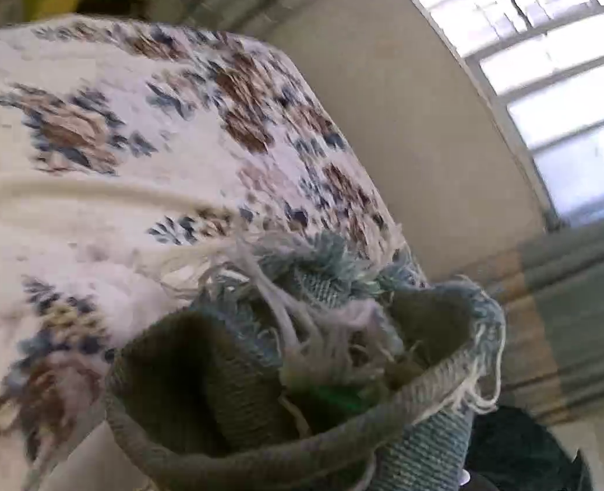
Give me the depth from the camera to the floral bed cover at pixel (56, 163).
394 mm.

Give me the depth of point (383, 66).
1269 mm.

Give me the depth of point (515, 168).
1165 mm.

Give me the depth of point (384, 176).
1403 mm.

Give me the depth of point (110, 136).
482 mm.

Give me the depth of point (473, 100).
1163 mm.

